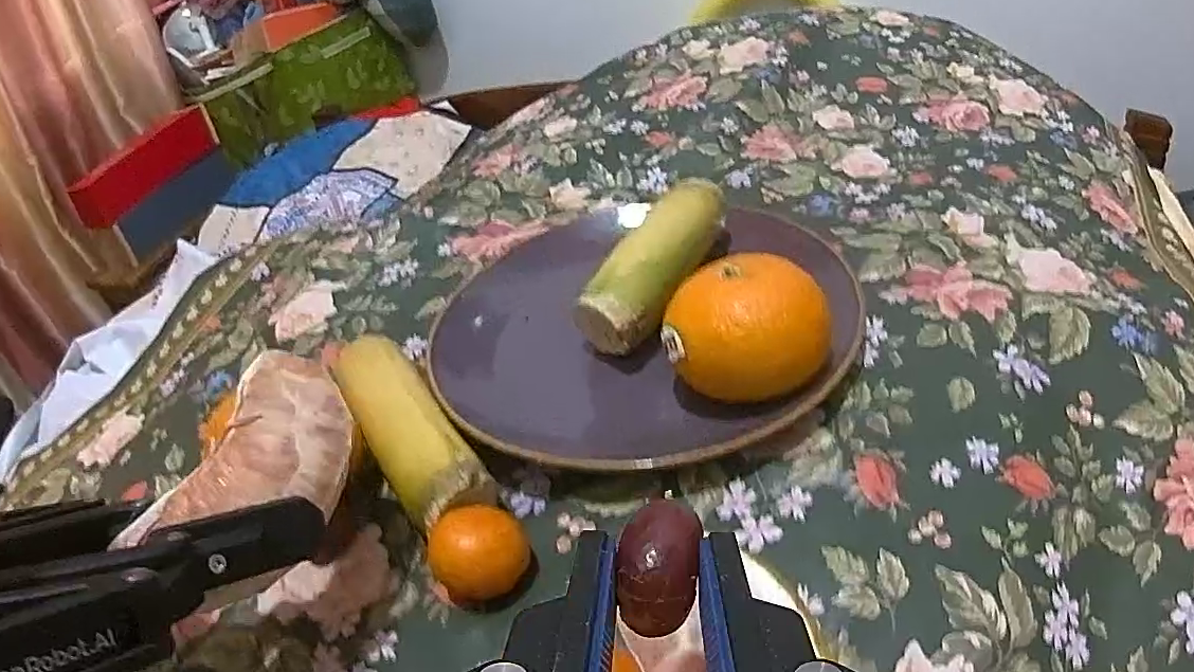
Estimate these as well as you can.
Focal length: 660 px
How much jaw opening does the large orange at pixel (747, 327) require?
Approximately 6.1 centimeters.

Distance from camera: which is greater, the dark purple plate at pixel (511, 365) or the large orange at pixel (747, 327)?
The dark purple plate.

